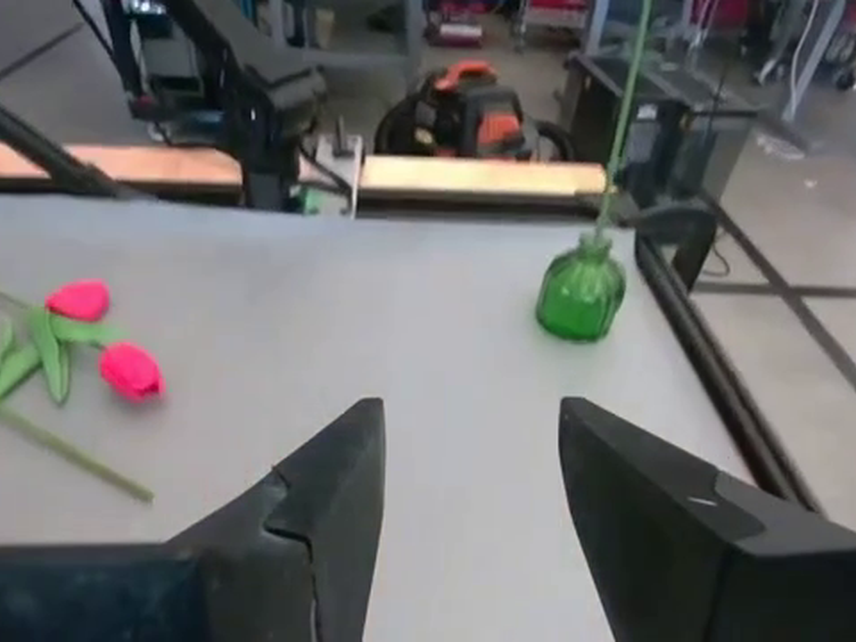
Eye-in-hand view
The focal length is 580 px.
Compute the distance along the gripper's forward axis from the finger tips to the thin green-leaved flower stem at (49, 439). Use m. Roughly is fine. 0.22 m
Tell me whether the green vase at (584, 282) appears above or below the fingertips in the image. above
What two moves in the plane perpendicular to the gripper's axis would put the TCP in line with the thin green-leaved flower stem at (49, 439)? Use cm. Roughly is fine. 25 cm to the left / 14 cm down
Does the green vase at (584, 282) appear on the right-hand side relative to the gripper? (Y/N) Y
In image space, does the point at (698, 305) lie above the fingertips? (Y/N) Y
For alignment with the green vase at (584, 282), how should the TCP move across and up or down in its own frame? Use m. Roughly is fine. 0.12 m to the right / 0.07 m down
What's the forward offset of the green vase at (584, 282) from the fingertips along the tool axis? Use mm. 341 mm
